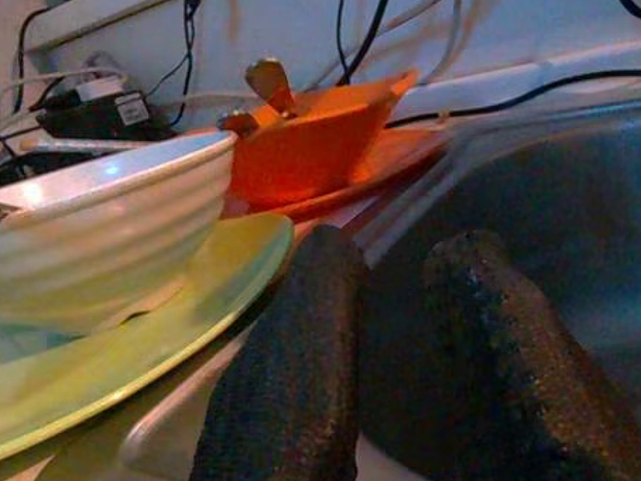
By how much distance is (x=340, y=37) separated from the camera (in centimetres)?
53.8

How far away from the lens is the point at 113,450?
0.604ft

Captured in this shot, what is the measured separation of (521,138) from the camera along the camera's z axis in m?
0.405

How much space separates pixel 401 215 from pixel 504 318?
280 millimetres

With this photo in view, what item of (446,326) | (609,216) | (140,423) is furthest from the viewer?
(609,216)

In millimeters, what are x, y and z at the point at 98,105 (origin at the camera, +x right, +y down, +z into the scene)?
(-261, -160, 678)

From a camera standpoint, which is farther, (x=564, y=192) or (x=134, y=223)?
(x=564, y=192)

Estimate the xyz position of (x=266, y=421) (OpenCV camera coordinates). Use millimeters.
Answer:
(-6, 20, 63)

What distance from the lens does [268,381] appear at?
6.6 centimetres

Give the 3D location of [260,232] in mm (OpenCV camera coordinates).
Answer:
(-32, -5, 306)

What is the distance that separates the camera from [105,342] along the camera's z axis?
24.8 centimetres

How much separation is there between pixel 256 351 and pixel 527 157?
366mm

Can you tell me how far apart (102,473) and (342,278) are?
0.129 meters

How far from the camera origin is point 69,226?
0.684ft

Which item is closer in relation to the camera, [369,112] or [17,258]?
[17,258]

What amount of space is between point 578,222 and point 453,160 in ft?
0.328

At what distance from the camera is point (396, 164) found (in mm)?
382

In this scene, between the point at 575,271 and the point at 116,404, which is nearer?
the point at 116,404

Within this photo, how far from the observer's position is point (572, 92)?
1.476 feet

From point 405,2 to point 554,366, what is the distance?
1.574 ft

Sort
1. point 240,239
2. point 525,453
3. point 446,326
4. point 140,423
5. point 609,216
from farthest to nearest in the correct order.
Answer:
point 609,216 → point 240,239 → point 140,423 → point 446,326 → point 525,453

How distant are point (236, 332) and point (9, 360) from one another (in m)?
0.109

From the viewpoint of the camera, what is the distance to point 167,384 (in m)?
0.208
